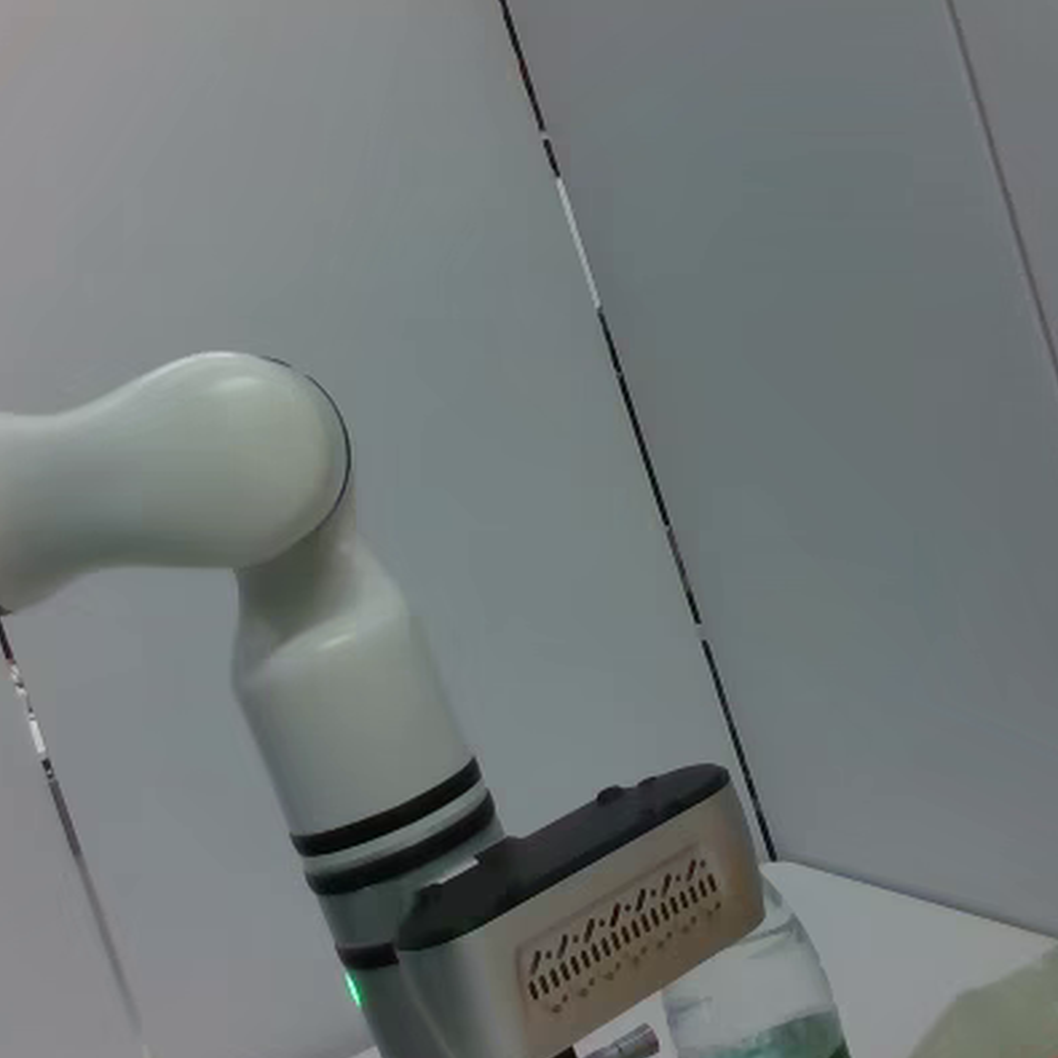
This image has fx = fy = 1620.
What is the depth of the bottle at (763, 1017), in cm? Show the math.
Actual size ~ 6.0 cm
Edges: (673, 1043), (832, 998)
Size in pixels = sqrt((832 - 673)**2 + (1043 - 998)**2) = 165 px
Distance = focal length * actual size / size in pixels = 1620 * 6.0 / 165 = 58.9 cm
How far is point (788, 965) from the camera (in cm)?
58.0
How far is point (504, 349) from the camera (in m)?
1.024
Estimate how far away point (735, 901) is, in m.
0.475
